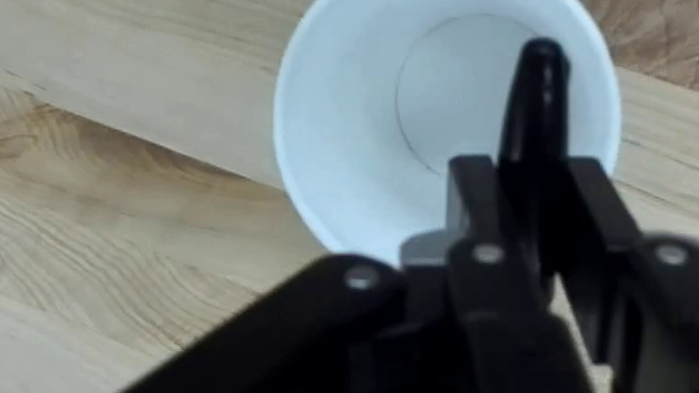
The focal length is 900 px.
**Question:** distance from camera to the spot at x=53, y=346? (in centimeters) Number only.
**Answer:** 39.0

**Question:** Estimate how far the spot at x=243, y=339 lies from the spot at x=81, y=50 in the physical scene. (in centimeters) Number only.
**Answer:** 28.5

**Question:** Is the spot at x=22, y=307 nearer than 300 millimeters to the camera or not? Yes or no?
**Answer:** no

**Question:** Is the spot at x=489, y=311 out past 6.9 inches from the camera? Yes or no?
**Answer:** no

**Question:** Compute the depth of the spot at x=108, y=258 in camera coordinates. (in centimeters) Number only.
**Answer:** 37.7

